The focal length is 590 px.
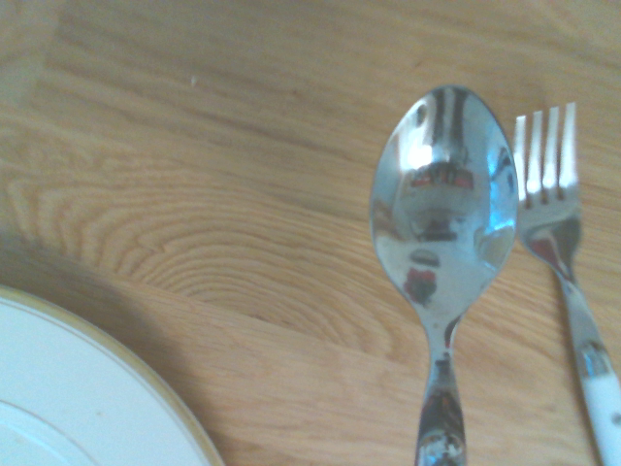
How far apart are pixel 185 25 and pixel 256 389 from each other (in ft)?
0.515

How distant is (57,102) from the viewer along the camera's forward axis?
250 millimetres

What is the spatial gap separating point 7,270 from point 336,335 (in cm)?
14.0

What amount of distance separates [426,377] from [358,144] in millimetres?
102

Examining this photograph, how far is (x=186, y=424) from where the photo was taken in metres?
0.225

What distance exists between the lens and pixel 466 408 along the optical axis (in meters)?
0.247

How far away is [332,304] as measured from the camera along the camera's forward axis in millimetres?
248

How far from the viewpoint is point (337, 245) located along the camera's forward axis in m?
0.248

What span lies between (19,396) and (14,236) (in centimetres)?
6.5

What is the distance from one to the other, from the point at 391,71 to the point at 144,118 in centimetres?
10.7

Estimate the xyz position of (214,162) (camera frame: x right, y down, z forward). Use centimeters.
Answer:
(-4.1, -2.8, 24.9)

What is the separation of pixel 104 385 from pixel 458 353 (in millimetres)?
142

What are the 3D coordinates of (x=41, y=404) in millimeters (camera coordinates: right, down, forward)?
(-105, 69, 231)

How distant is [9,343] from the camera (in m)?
0.227

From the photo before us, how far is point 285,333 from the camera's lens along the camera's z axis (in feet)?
0.814

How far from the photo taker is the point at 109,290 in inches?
9.77

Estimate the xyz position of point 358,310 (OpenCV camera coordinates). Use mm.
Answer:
(20, 35, 248)

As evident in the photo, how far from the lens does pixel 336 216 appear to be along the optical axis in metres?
0.248
